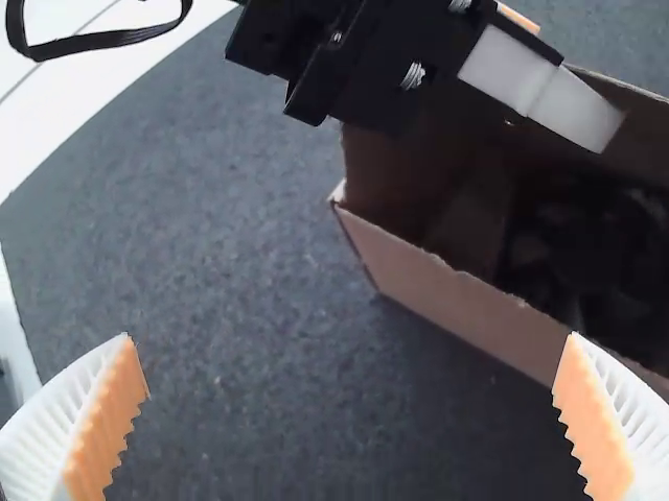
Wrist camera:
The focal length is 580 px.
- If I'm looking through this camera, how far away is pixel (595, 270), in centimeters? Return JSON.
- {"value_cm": 26.4}
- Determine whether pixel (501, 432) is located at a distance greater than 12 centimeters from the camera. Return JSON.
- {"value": true}
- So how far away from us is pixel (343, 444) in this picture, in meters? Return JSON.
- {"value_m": 0.286}
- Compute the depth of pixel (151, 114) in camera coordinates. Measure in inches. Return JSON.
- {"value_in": 18.5}
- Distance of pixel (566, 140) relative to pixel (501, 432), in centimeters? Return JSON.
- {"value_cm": 16.2}
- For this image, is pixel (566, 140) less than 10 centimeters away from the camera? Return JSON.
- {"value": false}
